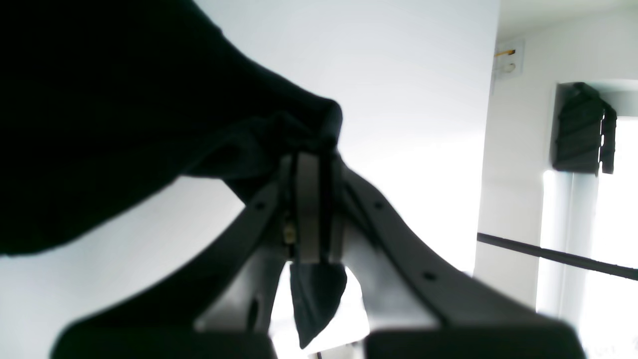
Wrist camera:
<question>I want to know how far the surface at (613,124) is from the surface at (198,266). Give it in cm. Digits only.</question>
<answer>141.3</answer>
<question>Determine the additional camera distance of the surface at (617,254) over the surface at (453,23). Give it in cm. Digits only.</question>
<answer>62.3</answer>
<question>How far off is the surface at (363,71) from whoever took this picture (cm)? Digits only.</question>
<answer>29.7</answer>
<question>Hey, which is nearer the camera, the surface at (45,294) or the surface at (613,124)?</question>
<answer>surface at (45,294)</answer>
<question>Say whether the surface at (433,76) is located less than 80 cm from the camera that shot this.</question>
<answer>yes</answer>
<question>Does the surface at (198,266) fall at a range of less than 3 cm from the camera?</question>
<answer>no</answer>
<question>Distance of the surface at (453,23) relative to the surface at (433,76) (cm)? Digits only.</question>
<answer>8.3</answer>
